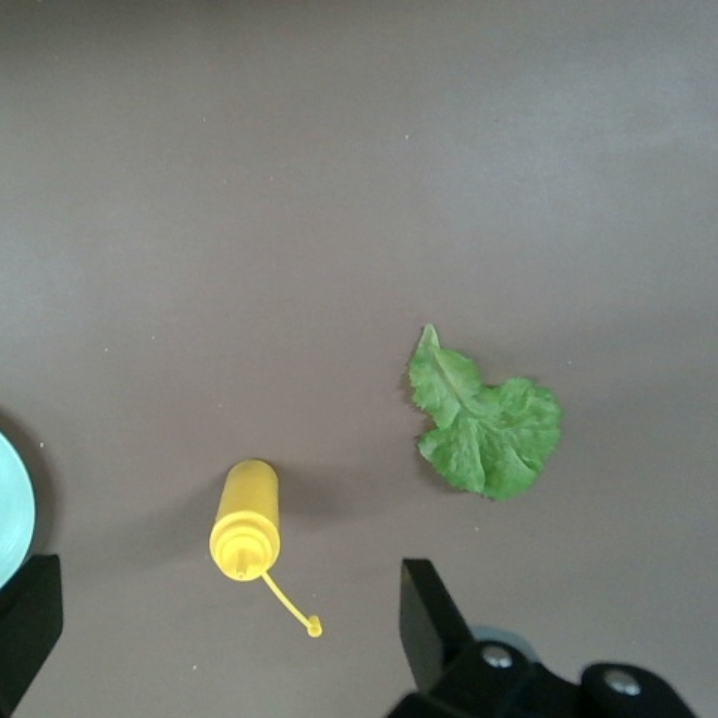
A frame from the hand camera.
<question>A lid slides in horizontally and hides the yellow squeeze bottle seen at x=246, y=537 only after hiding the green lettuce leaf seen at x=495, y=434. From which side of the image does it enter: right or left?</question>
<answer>right</answer>
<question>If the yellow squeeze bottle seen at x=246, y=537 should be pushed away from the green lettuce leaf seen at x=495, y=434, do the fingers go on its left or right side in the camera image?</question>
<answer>right</answer>
